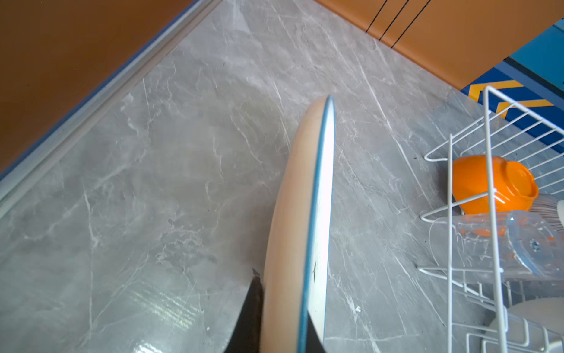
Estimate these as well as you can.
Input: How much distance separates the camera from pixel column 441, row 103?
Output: 458 millimeters
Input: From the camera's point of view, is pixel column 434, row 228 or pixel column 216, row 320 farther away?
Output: pixel column 434, row 228
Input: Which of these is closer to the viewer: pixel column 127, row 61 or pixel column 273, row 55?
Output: pixel column 127, row 61
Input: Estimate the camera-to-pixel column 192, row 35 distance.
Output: 335 millimeters
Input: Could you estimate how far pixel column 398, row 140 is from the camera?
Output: 384 millimeters
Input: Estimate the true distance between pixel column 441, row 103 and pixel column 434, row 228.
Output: 277 millimeters
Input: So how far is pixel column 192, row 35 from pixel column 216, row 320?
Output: 395 millimeters
